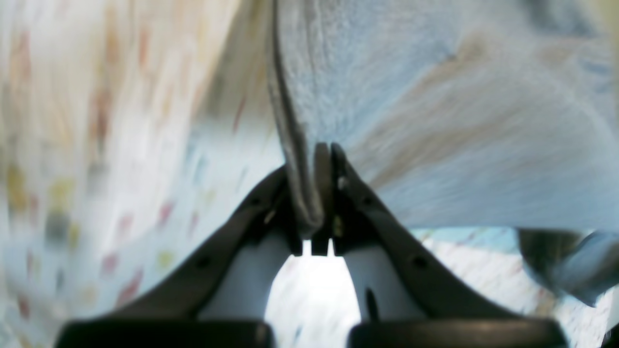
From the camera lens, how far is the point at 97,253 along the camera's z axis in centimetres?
16.5

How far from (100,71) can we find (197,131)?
0.071 m

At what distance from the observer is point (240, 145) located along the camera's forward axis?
20.7 cm

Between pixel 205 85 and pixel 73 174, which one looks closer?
pixel 73 174

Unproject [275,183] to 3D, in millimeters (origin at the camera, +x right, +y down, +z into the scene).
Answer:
(-14, 2, 98)

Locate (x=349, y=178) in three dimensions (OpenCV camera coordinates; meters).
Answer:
(0.013, 0.000, 0.100)

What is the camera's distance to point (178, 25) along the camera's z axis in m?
0.199

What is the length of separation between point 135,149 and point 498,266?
1.206 ft

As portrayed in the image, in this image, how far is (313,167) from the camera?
106mm

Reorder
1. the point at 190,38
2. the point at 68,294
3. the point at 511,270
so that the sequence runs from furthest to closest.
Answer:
the point at 511,270, the point at 190,38, the point at 68,294

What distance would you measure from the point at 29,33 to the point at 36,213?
0.381ft

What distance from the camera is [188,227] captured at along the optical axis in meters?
0.188

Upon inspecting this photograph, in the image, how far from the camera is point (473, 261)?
0.278 m

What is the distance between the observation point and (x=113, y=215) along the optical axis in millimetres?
170

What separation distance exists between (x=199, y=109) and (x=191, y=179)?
5.3cm

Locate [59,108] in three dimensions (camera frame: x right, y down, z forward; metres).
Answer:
(-0.162, -0.044, 0.164)

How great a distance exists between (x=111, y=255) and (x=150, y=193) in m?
0.045

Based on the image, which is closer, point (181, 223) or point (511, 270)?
point (181, 223)

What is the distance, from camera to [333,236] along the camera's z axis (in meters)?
0.101

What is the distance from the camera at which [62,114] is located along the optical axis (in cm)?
16.4

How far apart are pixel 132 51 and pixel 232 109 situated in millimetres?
77

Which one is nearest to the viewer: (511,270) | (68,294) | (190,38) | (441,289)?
(441,289)
